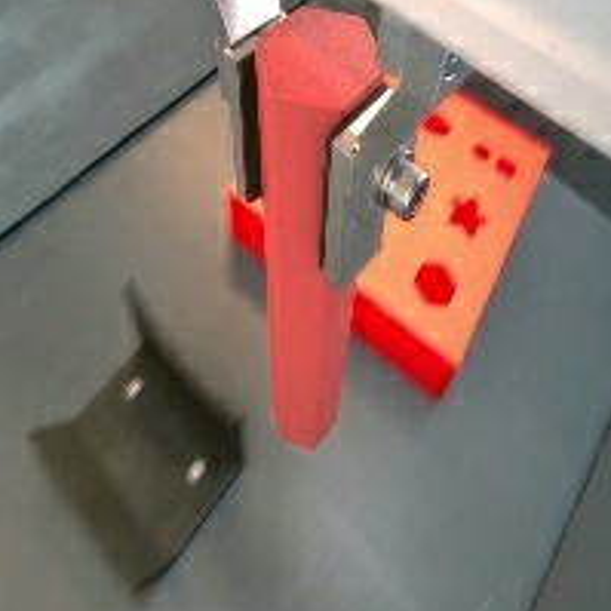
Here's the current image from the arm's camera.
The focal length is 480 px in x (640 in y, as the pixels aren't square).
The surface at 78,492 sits 327 mm from the camera.
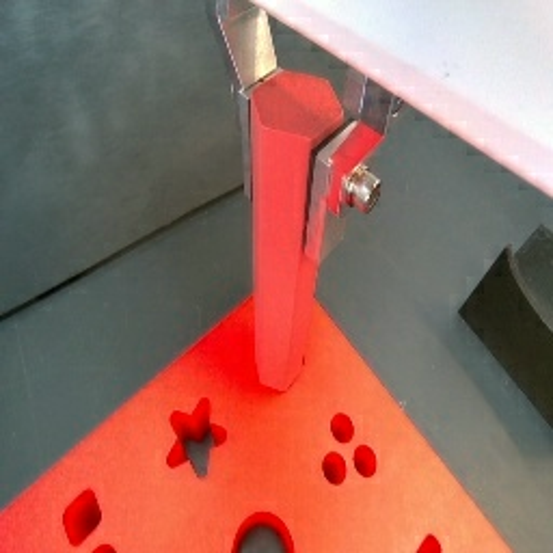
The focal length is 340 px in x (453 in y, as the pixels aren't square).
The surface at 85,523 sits 204 mm from the camera.
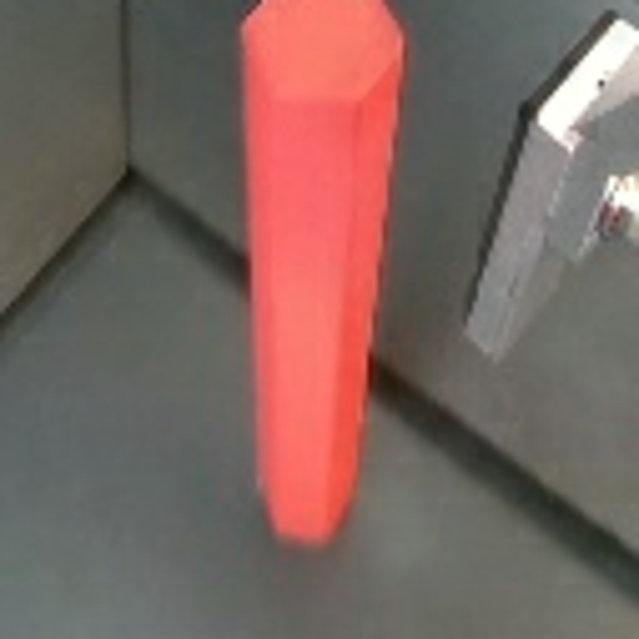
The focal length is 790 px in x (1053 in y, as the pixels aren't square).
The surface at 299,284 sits 186 mm from the camera.
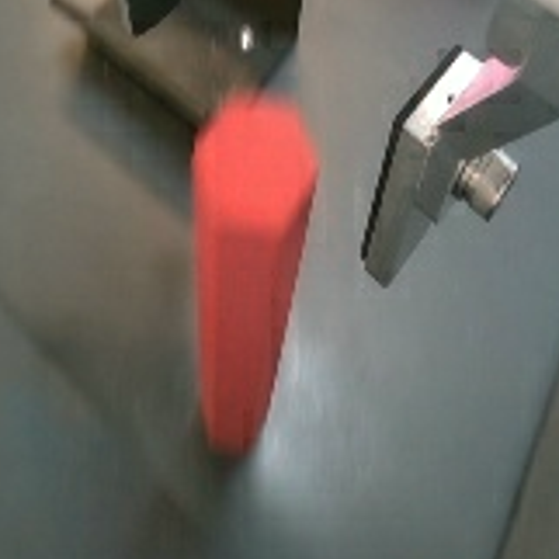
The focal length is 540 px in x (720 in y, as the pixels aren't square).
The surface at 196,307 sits 287 mm from the camera.
